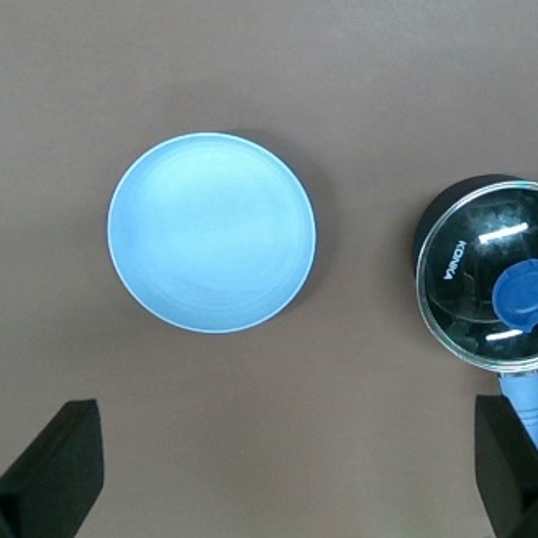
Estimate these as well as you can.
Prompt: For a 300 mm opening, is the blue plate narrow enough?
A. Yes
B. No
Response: A.

